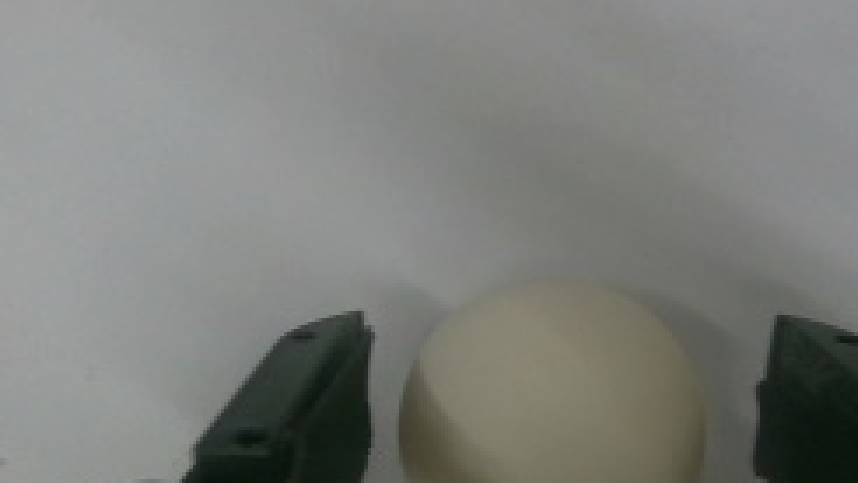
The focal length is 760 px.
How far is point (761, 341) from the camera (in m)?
0.126
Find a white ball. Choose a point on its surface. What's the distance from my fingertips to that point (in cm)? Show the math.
Where the fingertips would meet: at (549, 376), depth ≈ 11.2 cm
White ball: at (555, 411), depth ≈ 8.2 cm
Ahead = object depth − fingertip depth = 8.2 − 11.2 = -3.0 cm
Right of the fingertips ≈ -0.2 cm
Down from the fingertips ≈ 0.2 cm
Total distance = √(ahead² + right² + down²) = √((-3.0)² + (-0.2)² + 0.2²) = 3.0 cm
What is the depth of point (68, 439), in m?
0.122
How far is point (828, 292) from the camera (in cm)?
12.7
